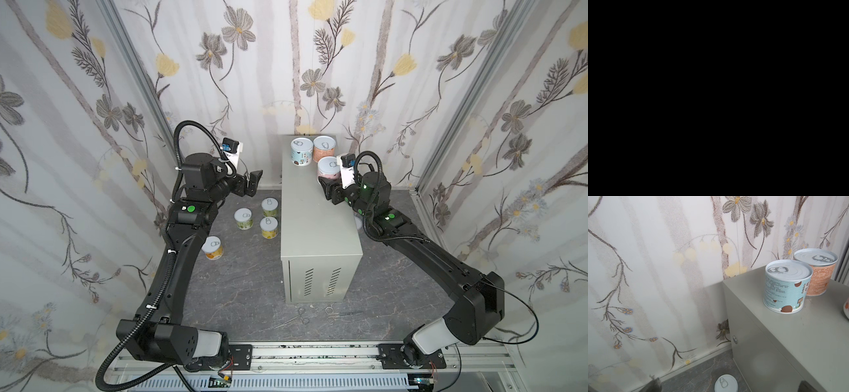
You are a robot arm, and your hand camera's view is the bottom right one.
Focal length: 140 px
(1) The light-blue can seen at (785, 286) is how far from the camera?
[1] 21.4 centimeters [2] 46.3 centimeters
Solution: 1
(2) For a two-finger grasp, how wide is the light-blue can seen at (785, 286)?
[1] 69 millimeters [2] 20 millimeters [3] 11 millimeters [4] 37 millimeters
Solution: 1
